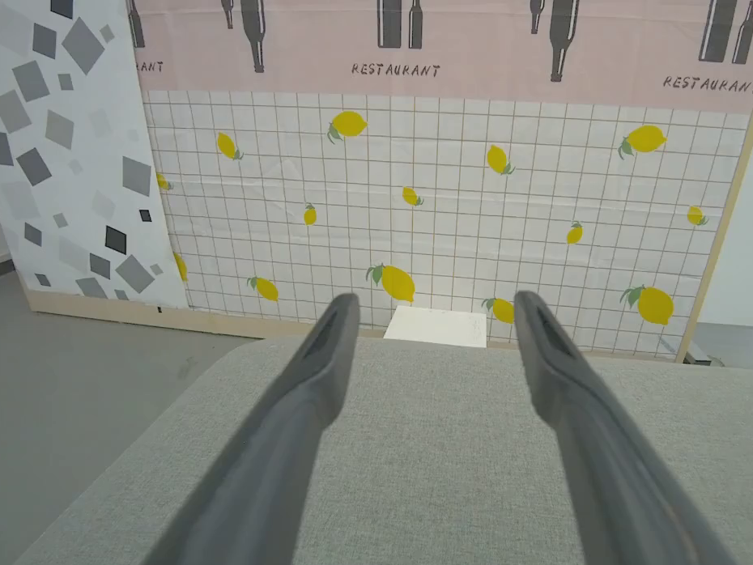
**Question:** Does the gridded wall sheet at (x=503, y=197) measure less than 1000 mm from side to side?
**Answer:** yes

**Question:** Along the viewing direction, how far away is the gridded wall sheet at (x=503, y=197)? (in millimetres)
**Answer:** 845

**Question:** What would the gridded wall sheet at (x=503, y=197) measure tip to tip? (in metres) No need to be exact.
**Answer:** 1.26

